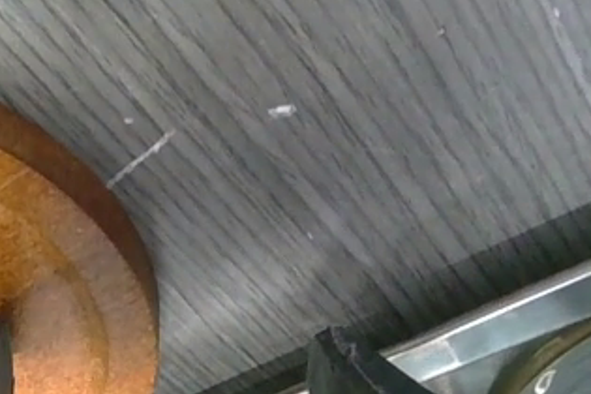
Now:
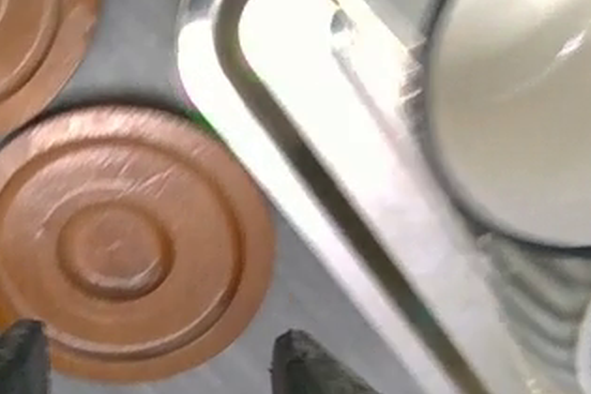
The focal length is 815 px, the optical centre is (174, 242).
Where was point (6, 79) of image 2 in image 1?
out of view
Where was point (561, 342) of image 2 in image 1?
out of view
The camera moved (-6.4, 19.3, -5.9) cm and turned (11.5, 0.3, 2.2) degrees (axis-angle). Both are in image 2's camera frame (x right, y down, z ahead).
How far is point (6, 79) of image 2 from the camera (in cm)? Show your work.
In image 1: out of view, so can't triangulate
Depth by eye ≈ 25.1 cm
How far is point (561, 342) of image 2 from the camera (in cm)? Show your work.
In image 1: out of view, so can't triangulate
Depth by eye ≈ 22.3 cm
